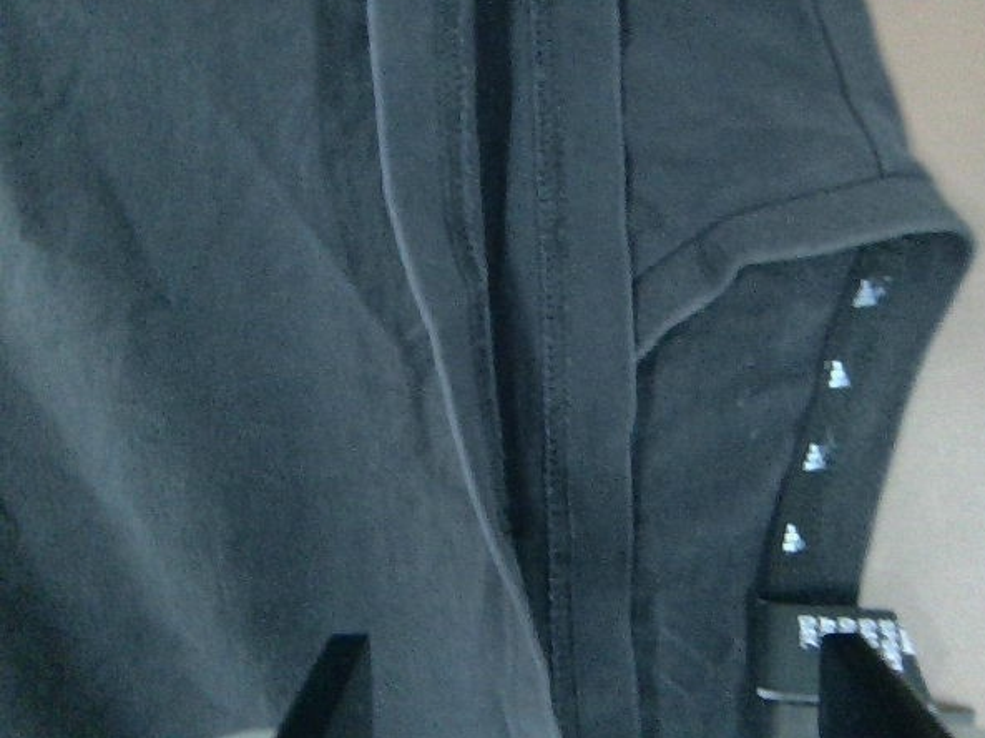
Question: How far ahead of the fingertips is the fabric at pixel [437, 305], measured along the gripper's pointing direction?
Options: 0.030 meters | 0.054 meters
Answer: 0.054 meters

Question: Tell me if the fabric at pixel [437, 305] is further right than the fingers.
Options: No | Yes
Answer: No

